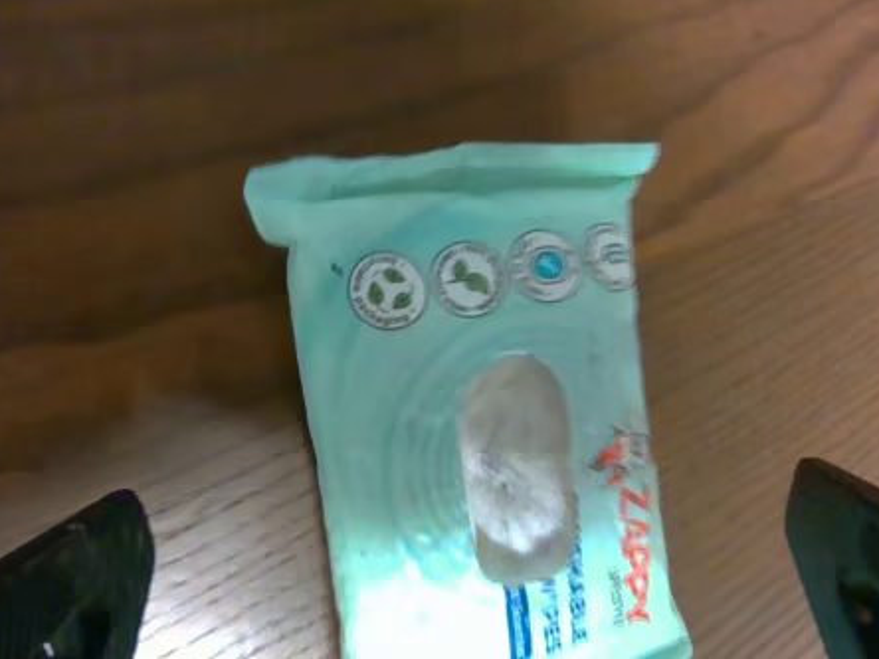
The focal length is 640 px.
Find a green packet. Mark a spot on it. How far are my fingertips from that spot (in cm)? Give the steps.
Where the fingertips would meet: pixel (448, 535), depth ≈ 9.5 cm
Green packet: pixel (462, 270), depth ≈ 12.0 cm
Forward = object depth - fingertip depth = 12.0 - 9.5 = 2.5 cm
Right of the fingertips ≈ 0.3 cm
Down from the fingertips ≈ -4.0 cm
Distance = √(forward² + right² + down²) = √(2.5² + 0.3² + (-4.0)²) = 4.7 cm
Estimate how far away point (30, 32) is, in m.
0.114
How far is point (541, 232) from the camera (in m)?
0.127
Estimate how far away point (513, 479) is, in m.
0.121
